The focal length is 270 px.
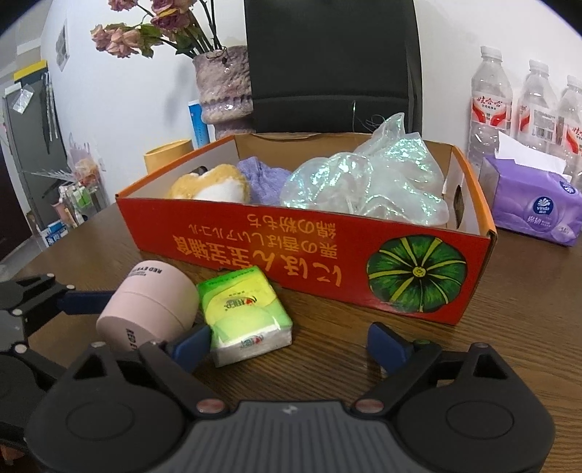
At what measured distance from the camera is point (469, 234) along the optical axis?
116 millimetres

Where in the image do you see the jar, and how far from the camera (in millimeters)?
[153,305], 136 millimeters

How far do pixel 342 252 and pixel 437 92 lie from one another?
36.9cm

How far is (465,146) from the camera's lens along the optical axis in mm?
344

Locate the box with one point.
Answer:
(309, 250)

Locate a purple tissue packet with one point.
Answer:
[535,207]

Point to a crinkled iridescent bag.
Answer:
(367,186)

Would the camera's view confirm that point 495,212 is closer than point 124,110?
Yes

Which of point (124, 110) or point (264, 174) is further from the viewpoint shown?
point (124, 110)

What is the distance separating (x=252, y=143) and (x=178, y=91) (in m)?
0.472

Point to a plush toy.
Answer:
(214,186)

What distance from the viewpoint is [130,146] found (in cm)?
94.4

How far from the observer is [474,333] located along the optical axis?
14.8 cm

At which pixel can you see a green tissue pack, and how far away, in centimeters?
(243, 313), 16.1 centimeters

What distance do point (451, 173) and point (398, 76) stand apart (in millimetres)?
135

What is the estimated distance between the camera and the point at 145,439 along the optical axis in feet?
0.131

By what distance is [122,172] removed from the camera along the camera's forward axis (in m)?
1.127

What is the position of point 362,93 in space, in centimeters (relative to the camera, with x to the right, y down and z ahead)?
(9.1, -21.8, 28.9)

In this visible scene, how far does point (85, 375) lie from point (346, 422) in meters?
0.080

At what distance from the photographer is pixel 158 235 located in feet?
0.789

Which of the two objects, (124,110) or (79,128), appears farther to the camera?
(79,128)

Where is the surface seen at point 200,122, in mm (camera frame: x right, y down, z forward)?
(-199, -309, 517)

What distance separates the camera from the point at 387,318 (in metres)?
0.172
